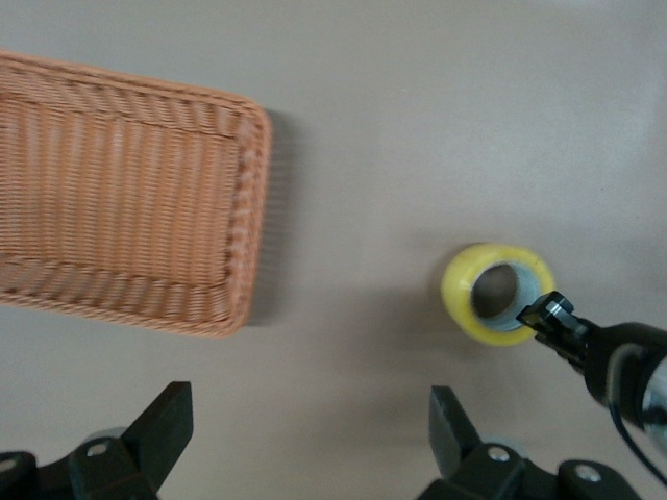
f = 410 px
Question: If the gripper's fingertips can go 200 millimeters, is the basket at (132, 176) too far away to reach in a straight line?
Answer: Yes.

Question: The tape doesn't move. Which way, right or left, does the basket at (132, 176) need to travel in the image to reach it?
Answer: Right.

